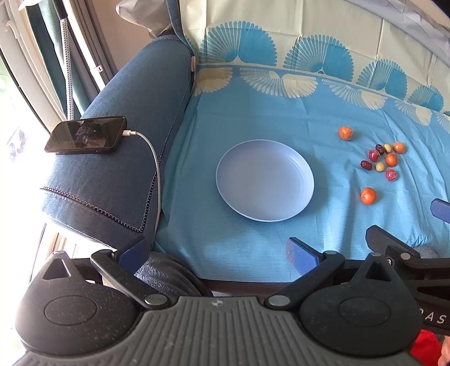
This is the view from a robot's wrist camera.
The pale blue plate at (239,194) is approximately 19.4 centimeters in width.
The blue sofa armrest at (121,157) sits 30.0 centimeters from the camera.
Of the pale blue plate at (239,194) and the phone at (85,135), the one sitting further away is the pale blue plate.
